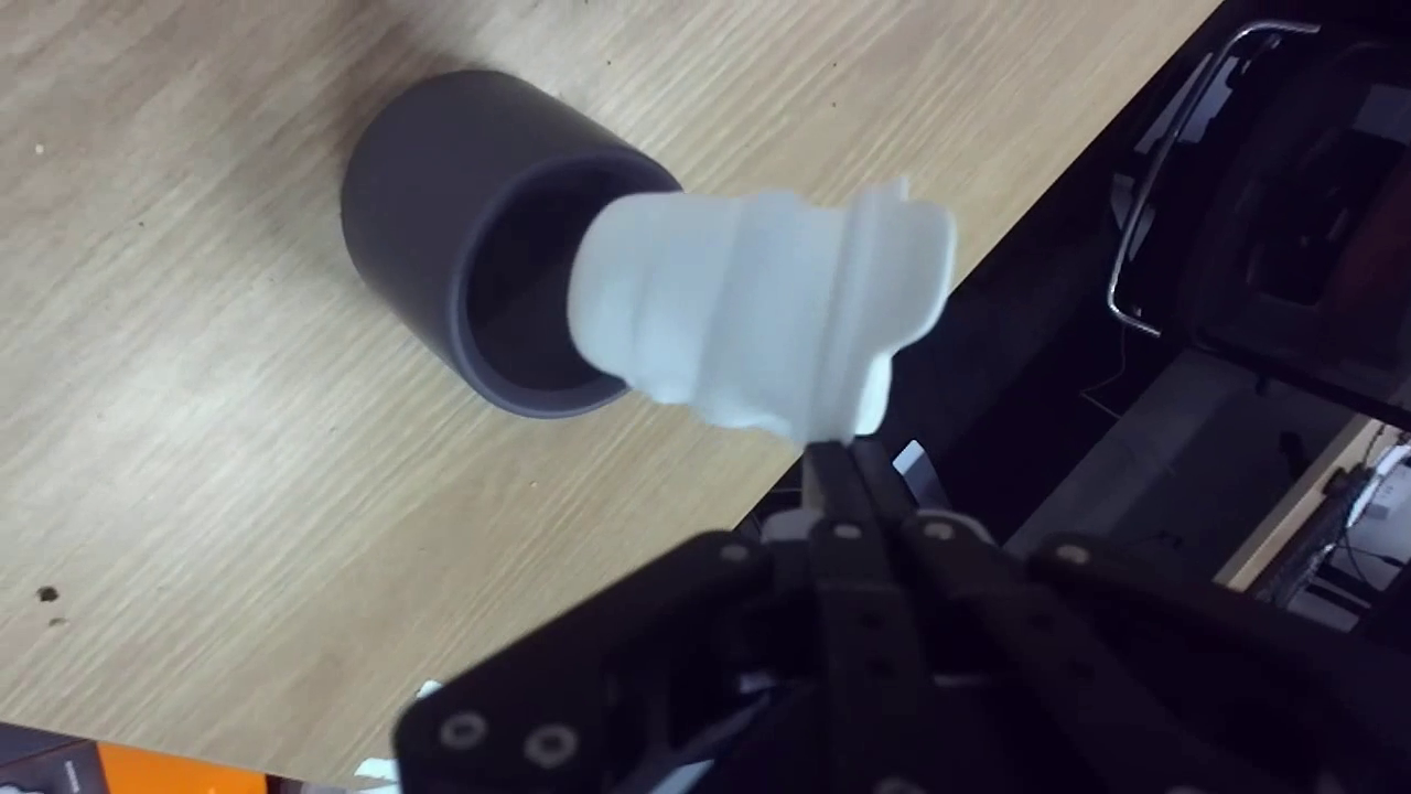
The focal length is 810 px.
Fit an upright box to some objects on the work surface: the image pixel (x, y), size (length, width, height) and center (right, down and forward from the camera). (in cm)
1. dark gray cup: [469, 202], [9.0, 6.9, 8.3], [-7.0, -5.2, 25.7] cm

